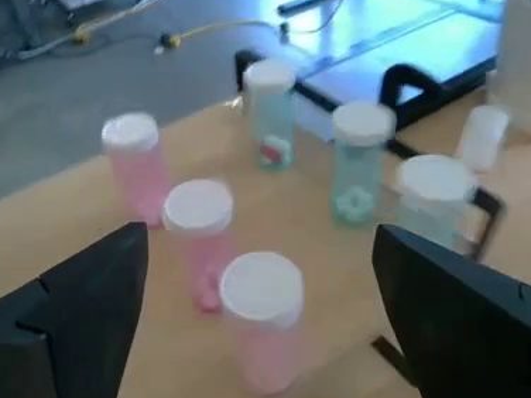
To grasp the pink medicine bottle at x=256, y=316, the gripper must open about 2.2 cm.
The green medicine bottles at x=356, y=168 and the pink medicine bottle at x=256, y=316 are 10.5 cm apart.
